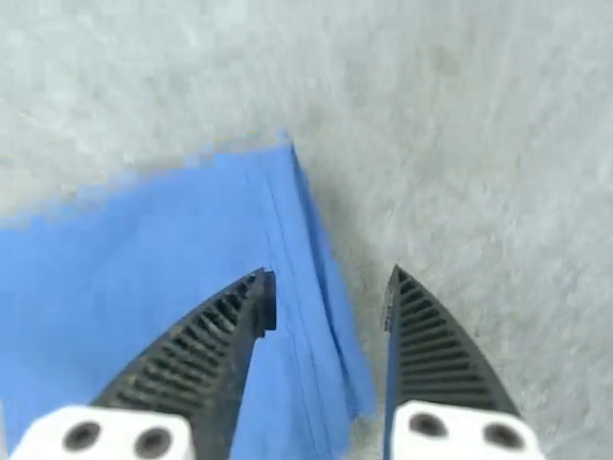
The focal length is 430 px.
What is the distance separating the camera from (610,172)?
0.756ft

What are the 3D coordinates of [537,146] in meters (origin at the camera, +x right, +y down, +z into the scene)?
(0.125, -0.042, 0.231)

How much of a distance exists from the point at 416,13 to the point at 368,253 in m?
0.130

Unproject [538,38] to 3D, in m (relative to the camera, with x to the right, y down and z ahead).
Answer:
(0.126, -0.099, 0.232)

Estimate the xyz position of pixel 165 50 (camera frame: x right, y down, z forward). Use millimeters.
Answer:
(-72, -92, 231)

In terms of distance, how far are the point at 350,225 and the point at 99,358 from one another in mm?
142

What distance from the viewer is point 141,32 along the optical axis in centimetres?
23.1

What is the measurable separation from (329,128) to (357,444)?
0.165m

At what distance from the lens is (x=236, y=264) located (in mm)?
224

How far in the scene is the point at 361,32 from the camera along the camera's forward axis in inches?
9.12

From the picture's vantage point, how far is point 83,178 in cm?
22.8

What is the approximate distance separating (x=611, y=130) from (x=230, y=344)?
0.236 m

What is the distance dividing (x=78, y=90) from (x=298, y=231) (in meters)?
0.138

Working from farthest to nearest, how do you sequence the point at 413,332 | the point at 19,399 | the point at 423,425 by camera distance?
1. the point at 19,399
2. the point at 413,332
3. the point at 423,425

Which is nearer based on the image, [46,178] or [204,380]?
[204,380]

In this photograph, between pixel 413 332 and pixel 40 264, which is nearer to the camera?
pixel 413 332

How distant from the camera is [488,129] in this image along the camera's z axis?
9.09 inches

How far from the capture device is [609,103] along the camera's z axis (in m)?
0.231

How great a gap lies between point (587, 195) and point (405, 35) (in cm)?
12.8

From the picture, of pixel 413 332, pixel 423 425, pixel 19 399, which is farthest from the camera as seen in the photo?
pixel 19 399

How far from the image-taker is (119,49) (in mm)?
230

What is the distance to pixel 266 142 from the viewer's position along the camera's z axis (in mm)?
229

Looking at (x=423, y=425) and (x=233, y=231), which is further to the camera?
(x=233, y=231)
